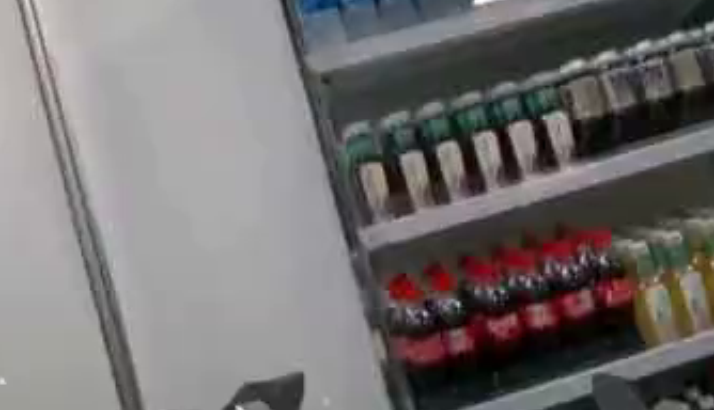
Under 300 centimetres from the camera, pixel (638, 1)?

Yes.

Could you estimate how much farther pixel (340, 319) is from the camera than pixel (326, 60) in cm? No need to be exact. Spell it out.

Forty-eight centimetres.

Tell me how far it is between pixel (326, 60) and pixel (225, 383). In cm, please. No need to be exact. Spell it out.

Ninety-one centimetres.

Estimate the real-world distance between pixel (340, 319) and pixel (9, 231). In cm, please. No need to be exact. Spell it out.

Eighty-seven centimetres.

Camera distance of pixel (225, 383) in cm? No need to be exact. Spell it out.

One hundred eighty centimetres.

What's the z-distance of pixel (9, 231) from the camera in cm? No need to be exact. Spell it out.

One hundred eighty-five centimetres.

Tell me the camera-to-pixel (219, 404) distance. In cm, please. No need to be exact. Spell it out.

One hundred eighty centimetres.

